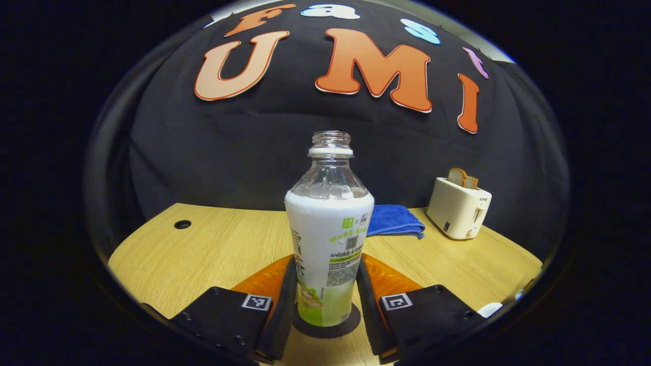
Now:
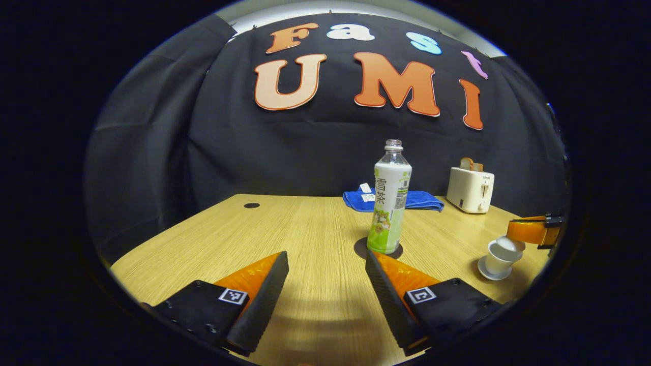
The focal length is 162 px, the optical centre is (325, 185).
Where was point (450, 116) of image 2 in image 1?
[443, 114]
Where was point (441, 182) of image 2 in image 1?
[422, 194]
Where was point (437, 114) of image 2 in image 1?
[428, 109]
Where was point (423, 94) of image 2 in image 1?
[413, 83]
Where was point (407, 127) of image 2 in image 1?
[385, 124]
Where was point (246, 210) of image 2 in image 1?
[174, 232]
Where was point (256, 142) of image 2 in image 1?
[192, 141]
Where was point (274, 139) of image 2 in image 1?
[211, 137]
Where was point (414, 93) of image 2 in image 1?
[401, 81]
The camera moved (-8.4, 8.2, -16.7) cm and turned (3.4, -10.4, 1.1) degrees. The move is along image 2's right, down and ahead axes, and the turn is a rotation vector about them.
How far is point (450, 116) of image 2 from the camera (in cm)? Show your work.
In image 1: (443, 114)
Lens distortion: too large to triangulate
Depth by eye: about 54.3 cm
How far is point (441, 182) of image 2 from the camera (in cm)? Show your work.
In image 1: (422, 194)
Lens distortion: too large to triangulate
Depth by eye: about 66.8 cm
